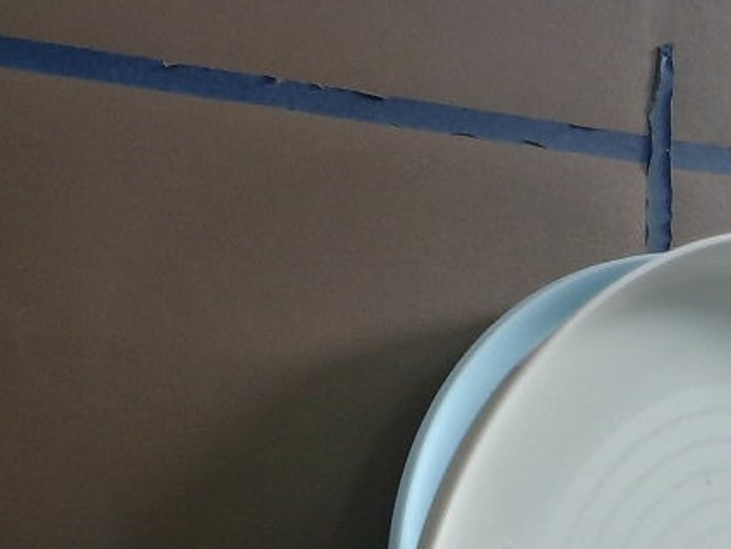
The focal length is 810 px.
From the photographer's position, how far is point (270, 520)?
0.220 m

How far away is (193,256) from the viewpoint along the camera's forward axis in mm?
226

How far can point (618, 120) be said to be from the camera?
0.270m

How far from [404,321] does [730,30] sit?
161mm

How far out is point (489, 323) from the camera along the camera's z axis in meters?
0.247

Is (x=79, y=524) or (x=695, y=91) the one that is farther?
(x=695, y=91)

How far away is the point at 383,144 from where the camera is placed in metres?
0.246

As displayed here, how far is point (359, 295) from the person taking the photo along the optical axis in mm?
237

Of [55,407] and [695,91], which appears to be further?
[695,91]

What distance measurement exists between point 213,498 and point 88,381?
0.151ft

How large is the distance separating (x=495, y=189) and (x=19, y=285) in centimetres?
14.2

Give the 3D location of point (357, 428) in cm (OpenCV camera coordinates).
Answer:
(-0.2, 4.4, 23.1)

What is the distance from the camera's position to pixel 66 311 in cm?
21.5

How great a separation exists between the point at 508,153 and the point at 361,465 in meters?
0.107

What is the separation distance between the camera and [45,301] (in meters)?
0.214

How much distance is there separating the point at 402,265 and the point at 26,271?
0.346ft

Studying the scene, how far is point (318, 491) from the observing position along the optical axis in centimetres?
22.5

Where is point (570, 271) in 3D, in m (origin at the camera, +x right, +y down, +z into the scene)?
(0.065, -0.001, 0.257)

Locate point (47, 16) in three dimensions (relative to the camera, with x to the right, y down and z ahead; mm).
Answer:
(-89, -72, 225)

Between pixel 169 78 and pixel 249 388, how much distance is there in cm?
9.2
